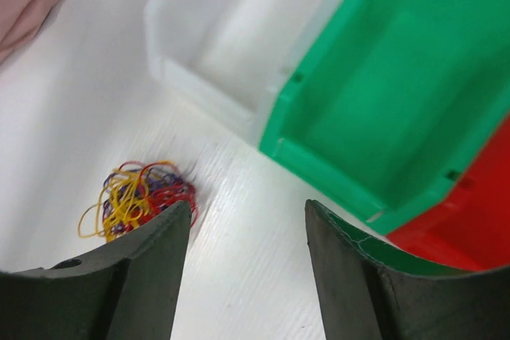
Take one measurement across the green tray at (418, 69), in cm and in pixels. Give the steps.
Real size ~ 12.0 cm
Edge pixels: (329, 22), (490, 134)
Size in the image = sqrt((490 - 329)**2 + (134 - 22)**2) = 196 px
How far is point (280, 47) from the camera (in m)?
0.283
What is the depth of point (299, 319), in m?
0.278
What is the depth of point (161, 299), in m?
0.100
